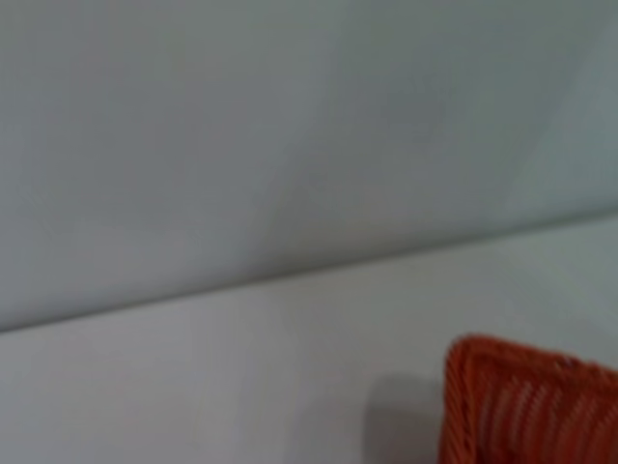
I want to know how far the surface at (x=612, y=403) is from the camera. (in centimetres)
41.7 centimetres
